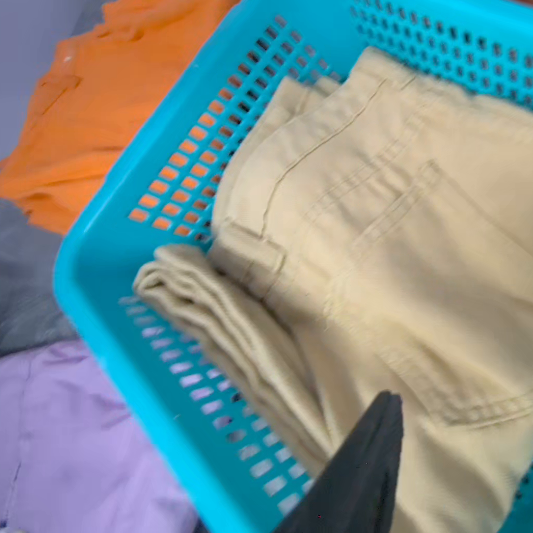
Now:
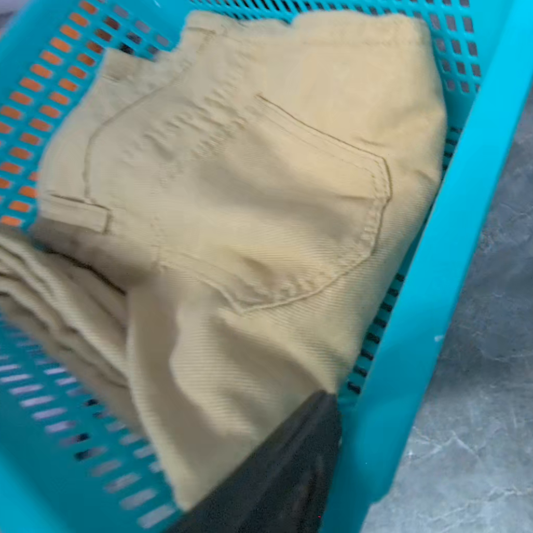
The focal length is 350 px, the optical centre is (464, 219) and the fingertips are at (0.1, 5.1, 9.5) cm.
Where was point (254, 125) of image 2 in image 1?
[426, 197]
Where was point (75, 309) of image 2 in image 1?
[274, 365]
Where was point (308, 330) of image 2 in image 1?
[503, 460]
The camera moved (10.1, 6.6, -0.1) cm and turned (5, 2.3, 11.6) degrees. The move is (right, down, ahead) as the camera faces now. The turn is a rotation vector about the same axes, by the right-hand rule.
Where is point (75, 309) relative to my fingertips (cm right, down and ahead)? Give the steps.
Same point in image 1: (274, 365)
Lens distortion: small
With the camera's turn undone = (274, 365) rotated by (-5, -2.3, -11.6) degrees = (285, 446)
Shift in x = 285 - 75 = 210 px
Pixels from centre = 285 - 464 = -179 px
Depth = (focal length * move right - pixels from centre * move ahead) / shift = (350 * 10.1 - (-179) * (-0.1)) / 210 = (3535 - 17.9) / 210 = 3517.1 / 210 = 16.7 cm
Right of the camera: about -18.7 cm
Down from the camera: about 4.1 cm
From the fingertips = (right, down, depth) - fingertips = (-18.7, 4.1, 16.7) - (0.1, 5.1, 9.5) = (-18.8, -1.0, 7.2) cm
Between the fingers? no
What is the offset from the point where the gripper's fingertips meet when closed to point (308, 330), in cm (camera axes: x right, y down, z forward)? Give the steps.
Same point in image 1: (503, 460)
Lens distortion: small
With the camera's turn undone = (503, 460) rotated by (-5, -2.3, -11.6) degrees = (545, 493)
Shift in x = 545 - 308 = 237 px
Pixels from centre = 545 - 464 = 81 px
Depth = (focal length * move right - pixels from centre * move ahead) / shift = (350 * 10.1 - 81 * (-0.1)) / 237 = (3535 - (-8.1)) / 237 = 3543.1 / 237 = 14.9 cm
Right of the camera: about -6.7 cm
Down from the camera: about 4.5 cm
From the fingertips = (right, down, depth) - fingertips = (-6.7, 4.5, 14.9) - (0.1, 5.1, 9.5) = (-6.8, -0.6, 5.4) cm
Between the fingers? no
